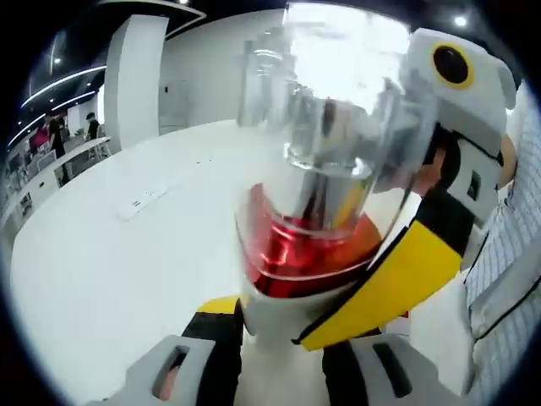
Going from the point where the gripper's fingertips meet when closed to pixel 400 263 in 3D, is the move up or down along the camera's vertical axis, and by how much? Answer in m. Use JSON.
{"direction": "up", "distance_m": 0.037}

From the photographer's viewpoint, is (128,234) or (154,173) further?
(154,173)

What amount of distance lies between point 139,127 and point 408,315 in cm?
280.9

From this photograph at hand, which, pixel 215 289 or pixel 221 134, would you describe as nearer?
pixel 215 289

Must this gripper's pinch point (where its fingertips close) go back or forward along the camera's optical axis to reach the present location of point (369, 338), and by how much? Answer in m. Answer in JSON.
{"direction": "back", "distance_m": 0.071}

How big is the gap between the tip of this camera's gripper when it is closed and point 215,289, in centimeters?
7.5

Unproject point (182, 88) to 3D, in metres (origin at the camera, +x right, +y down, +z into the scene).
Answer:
(-1.593, -2.083, 2.095)

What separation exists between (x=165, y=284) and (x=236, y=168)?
31.8cm

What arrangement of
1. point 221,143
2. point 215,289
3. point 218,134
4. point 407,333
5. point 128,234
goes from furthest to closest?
point 218,134 → point 221,143 → point 128,234 → point 215,289 → point 407,333

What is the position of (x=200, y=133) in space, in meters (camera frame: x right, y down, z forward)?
(-0.388, -0.404, 0.770)

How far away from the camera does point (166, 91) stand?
215.5 cm

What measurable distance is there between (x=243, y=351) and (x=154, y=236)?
7.41 inches

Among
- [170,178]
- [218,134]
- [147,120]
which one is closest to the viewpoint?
[170,178]

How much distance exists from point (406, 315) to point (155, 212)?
0.360 meters

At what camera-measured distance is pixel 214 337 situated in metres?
0.058

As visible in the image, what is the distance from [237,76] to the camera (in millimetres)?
1863

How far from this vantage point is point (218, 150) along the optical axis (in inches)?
20.60

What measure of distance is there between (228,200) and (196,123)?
2827 millimetres

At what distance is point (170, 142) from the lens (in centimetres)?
62.4

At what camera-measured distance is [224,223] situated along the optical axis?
244 mm

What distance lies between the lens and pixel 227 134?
0.746 meters

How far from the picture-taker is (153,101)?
165.3cm

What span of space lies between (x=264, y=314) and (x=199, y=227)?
0.195m

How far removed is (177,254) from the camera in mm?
188

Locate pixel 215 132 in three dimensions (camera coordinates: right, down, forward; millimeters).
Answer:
(-314, -407, 786)

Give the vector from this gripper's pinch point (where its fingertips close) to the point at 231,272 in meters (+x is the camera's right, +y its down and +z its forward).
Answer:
(-0.048, 0.013, 0.057)
